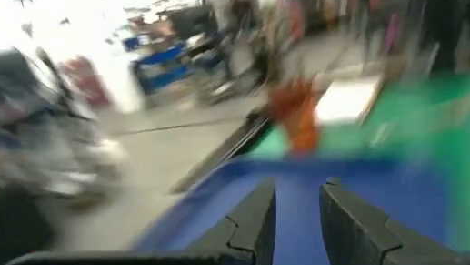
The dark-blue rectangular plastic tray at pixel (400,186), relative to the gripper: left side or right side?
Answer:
Right.
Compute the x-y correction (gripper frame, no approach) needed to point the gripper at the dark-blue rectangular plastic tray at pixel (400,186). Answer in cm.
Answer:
Right 15 cm, down 13 cm.
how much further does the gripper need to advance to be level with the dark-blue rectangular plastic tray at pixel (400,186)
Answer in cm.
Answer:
23 cm.
